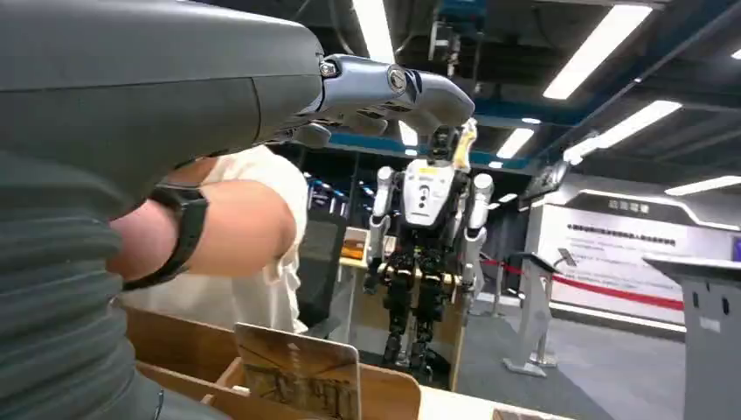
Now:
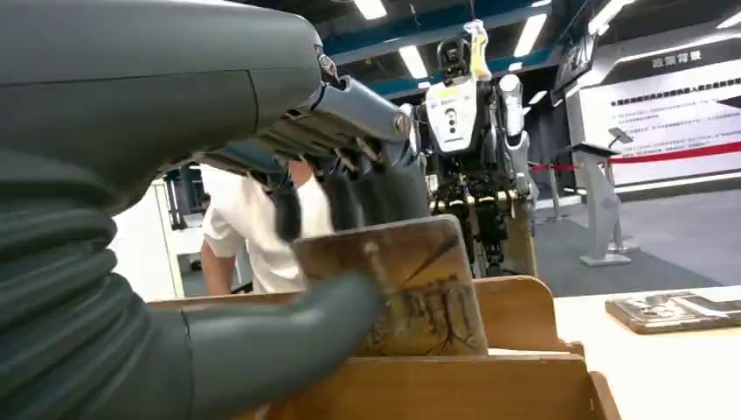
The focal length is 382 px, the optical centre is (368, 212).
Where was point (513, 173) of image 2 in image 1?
[464, 261]
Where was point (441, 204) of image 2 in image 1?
[390, 269]
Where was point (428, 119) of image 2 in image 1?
[403, 188]
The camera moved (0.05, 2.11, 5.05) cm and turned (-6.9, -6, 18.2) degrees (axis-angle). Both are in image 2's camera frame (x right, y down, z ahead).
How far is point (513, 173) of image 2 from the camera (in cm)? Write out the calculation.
Match in image 1: (464, 261)
Lens distortion: small
Corrected for the turn = (464, 261) rotated by (6.9, 6, -18.2) degrees = (510, 177)
Shift in y = 177 - 173 = 4 px, too small to triangulate
Depth: about 196.4 cm
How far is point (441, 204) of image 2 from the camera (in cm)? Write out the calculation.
Match in image 1: (390, 269)
Lens distortion: small
Corrected for the turn = (390, 269) rotated by (6.9, 6, -18.2) degrees = (439, 208)
Shift in y = 208 - 204 = 4 px, too small to triangulate
Depth: about 215.3 cm
